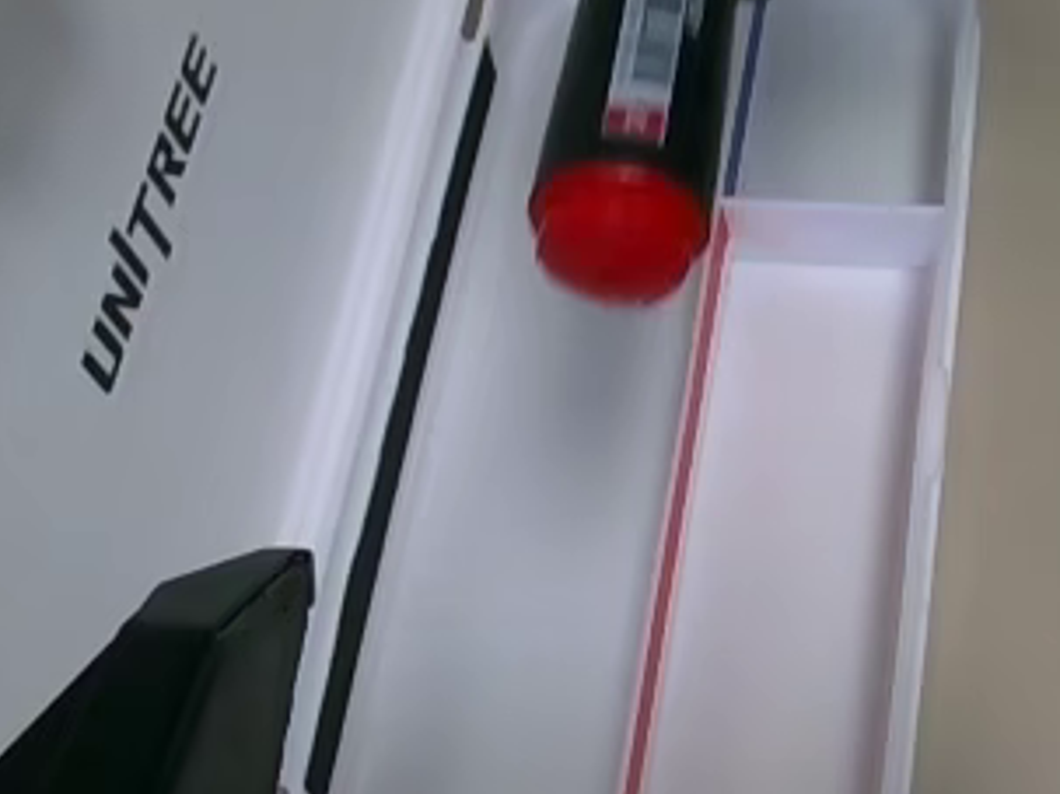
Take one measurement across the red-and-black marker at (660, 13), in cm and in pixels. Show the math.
Physical size ≈ 1.8 cm
Edges: (582, 2), (735, 25)
Size in the image = √((735 - 582)² + (25 - 2)²) = 155 px
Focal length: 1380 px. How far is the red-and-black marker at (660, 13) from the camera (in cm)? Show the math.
Depth = focal length · physical size / size in the image = 1380 · 1.8 / 155 = 16.0 cm
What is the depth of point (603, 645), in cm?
20.9
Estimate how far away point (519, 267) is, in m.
0.236
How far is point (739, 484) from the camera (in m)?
0.216
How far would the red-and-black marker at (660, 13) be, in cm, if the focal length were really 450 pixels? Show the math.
Depth = focal length · physical size / size in the image = 450 · 1.8 / 155 = 5.2 cm
